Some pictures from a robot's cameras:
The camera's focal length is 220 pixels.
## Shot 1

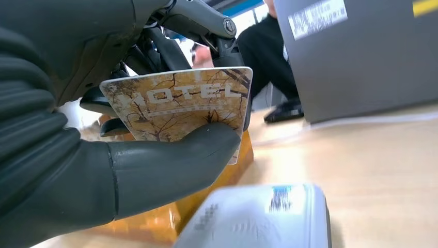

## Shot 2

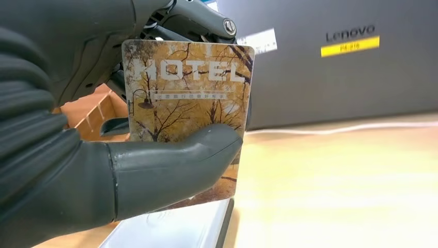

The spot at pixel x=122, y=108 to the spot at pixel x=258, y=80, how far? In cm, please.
19.1 cm
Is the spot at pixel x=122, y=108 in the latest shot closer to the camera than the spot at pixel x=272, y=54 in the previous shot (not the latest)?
yes
